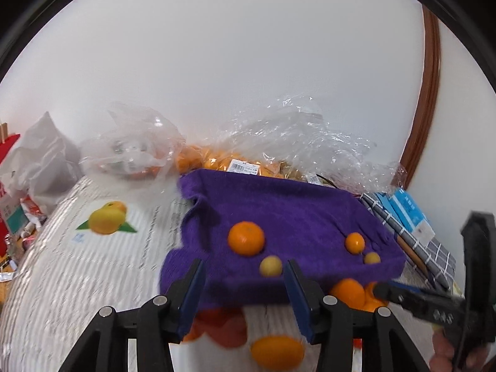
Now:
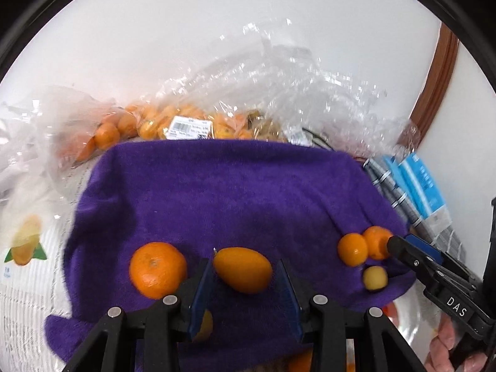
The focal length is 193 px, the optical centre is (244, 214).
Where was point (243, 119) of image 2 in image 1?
[277, 166]
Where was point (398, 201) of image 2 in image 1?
[386, 219]
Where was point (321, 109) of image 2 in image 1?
[329, 161]
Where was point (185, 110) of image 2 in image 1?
[238, 156]
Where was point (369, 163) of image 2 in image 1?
[363, 196]
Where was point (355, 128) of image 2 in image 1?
[354, 174]
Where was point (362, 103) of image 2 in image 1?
[358, 154]
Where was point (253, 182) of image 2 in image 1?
[288, 206]
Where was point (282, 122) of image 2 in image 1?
[303, 170]
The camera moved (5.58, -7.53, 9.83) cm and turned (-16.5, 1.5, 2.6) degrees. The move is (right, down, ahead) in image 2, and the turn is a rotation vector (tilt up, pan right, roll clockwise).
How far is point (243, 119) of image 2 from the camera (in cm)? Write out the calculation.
Match in image 1: (277, 166)
Lens distortion: too large to triangulate
Depth by eye ≈ 25.5 cm
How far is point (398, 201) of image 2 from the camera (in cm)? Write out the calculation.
Match in image 1: (386, 219)
Lens distortion: too large to triangulate
Depth by eye ≈ 21.6 cm
